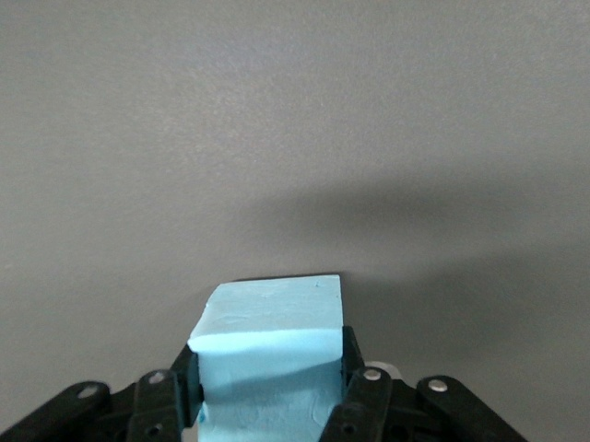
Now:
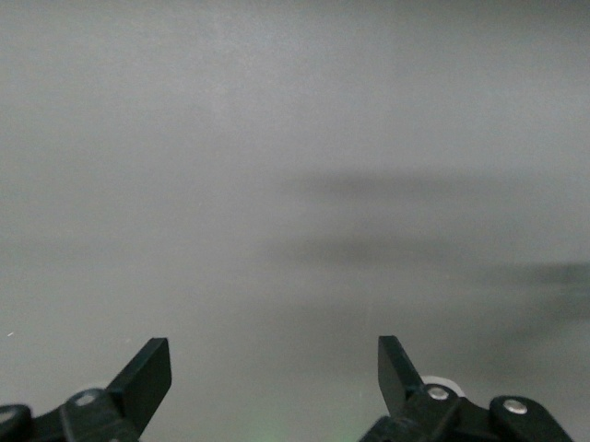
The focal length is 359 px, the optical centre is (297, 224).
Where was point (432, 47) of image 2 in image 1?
out of view
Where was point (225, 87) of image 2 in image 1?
[92, 95]
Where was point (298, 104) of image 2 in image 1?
[268, 87]
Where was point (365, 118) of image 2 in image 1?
[445, 74]
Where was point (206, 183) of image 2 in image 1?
[109, 323]
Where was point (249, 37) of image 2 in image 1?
out of view
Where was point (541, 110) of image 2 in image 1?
out of view
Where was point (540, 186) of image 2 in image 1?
out of view
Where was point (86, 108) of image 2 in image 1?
out of view
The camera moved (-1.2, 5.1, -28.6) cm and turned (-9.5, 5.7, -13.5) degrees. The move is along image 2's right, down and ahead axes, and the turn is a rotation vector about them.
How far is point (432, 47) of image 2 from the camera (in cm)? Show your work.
Match in image 1: out of view, so can't triangulate
Depth ≈ 42.6 cm
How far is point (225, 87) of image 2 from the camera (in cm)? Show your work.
Match in image 1: (92, 95)
Lens distortion: small
Corrected for the turn = (92, 95) rotated by (9.5, -5.7, 13.5) degrees = (70, -46)
Shift in x = 70 − 225 = -155 px
Pixels from centre = 70 − 297 = -227 px
Depth = (focal length × move right − pixels from centre × move ahead) ÷ shift = (359 × (-1.2) − (-227) × (-28.6)) ÷ (-155) = (-430.8 − 6492.2) ÷ (-155) = -6923 ÷ (-155) = 44.7 cm
